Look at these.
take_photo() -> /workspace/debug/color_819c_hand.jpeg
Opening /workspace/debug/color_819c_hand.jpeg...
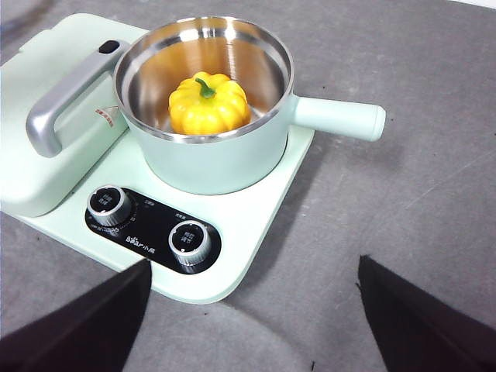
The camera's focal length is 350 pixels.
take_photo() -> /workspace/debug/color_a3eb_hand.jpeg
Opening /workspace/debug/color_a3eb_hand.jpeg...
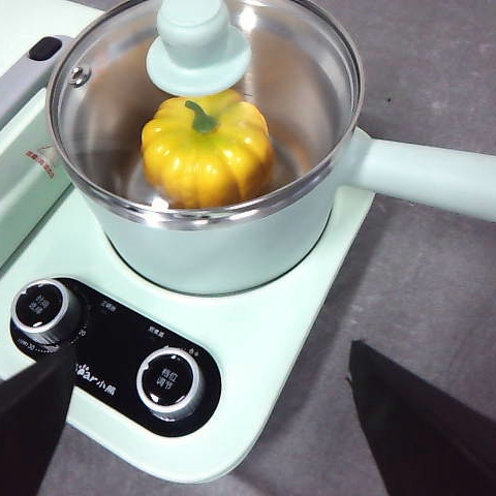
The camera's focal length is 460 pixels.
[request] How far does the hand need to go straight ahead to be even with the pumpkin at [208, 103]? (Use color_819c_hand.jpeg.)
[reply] 9.2 inches
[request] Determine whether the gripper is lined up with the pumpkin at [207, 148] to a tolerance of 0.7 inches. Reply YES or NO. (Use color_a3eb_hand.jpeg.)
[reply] NO
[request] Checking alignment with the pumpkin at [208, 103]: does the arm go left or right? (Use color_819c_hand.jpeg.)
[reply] Left
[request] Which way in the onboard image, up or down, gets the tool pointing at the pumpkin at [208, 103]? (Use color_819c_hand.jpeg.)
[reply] Up
